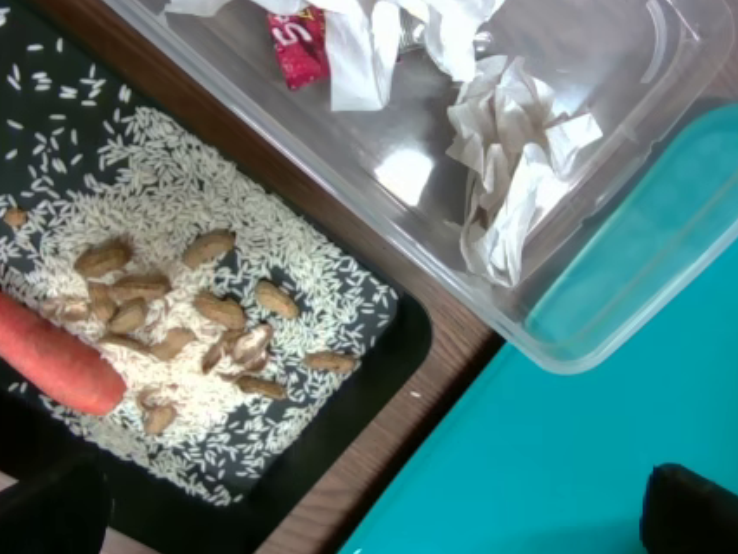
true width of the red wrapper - 20 mm
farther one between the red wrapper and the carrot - The carrot
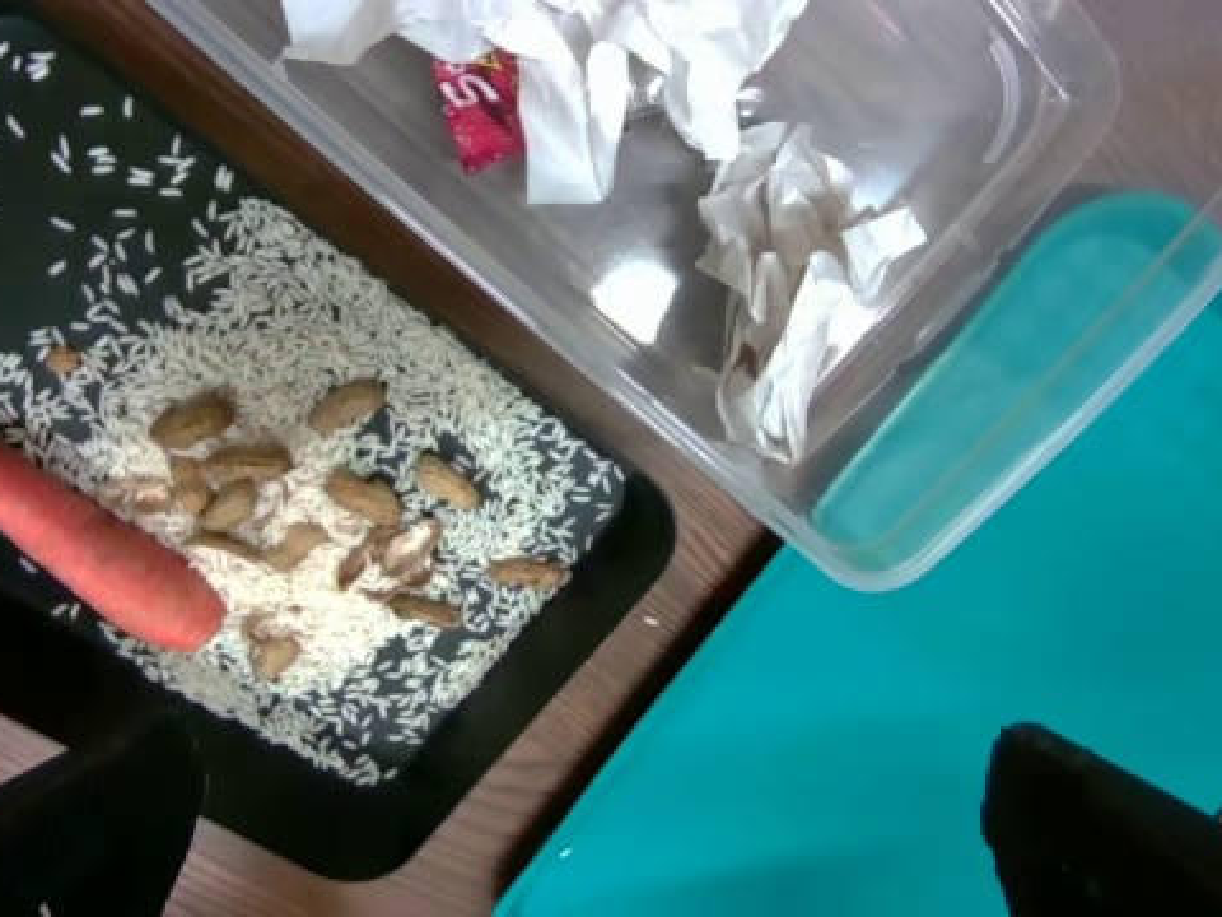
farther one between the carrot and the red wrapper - The carrot
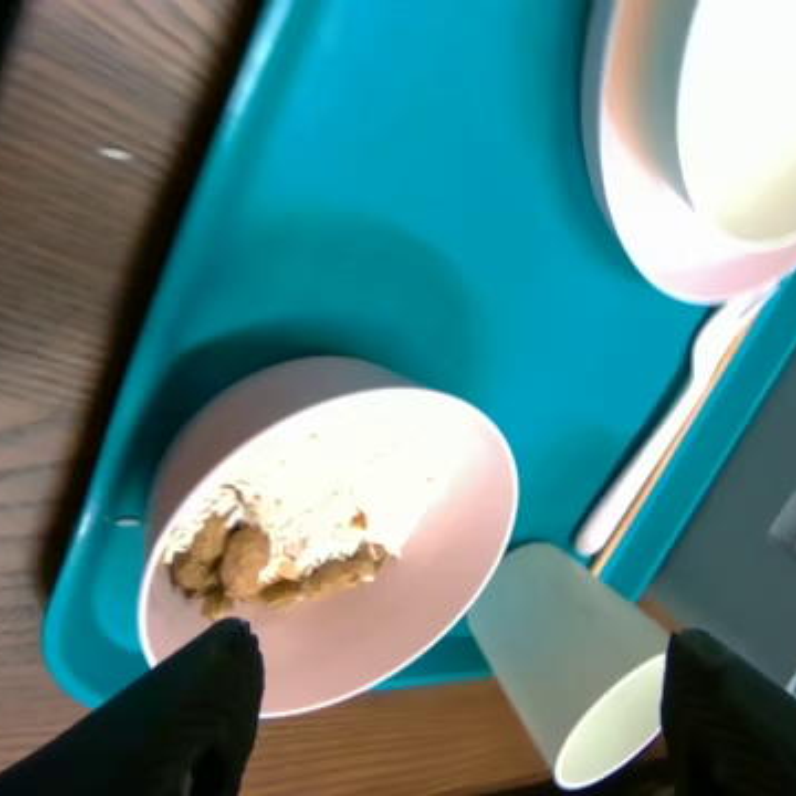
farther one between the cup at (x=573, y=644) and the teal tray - The cup
